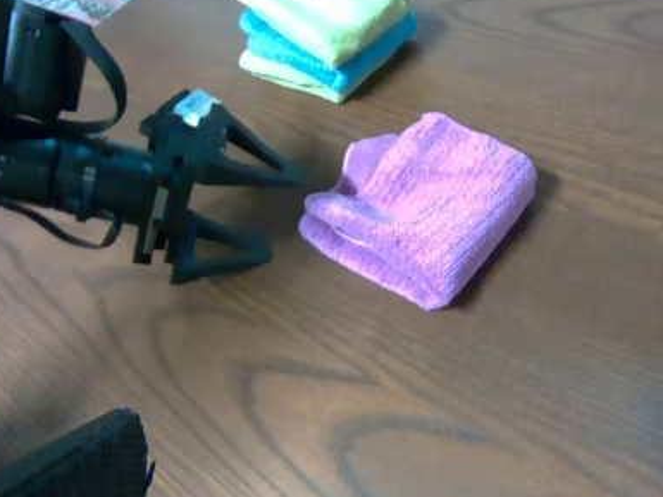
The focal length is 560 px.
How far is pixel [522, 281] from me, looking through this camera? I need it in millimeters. 377mm.
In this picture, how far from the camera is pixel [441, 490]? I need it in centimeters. Its depth is about 31.4cm.
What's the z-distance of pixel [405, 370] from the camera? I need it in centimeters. Pixel [405, 370] sits about 37.0cm away.
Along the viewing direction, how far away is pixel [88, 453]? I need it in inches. Looks like 3.3in.
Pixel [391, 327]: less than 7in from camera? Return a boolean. False
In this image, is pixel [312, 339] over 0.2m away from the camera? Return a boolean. True
